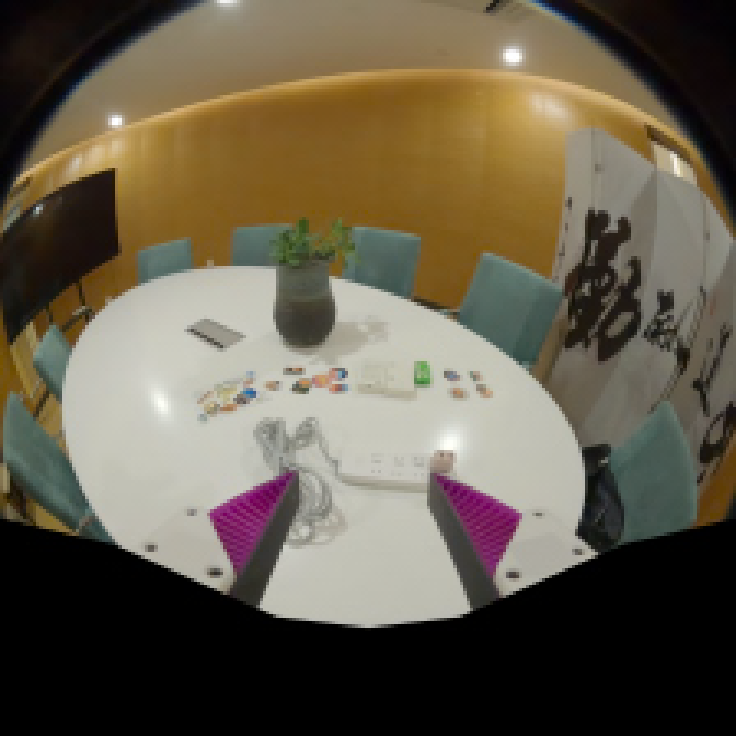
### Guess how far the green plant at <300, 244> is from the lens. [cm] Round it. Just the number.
71

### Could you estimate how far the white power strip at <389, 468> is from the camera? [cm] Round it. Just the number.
53

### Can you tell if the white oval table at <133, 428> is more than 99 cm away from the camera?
no

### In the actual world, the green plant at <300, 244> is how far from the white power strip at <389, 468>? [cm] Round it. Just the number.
60

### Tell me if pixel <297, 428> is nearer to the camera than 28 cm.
no

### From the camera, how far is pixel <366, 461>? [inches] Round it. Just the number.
21

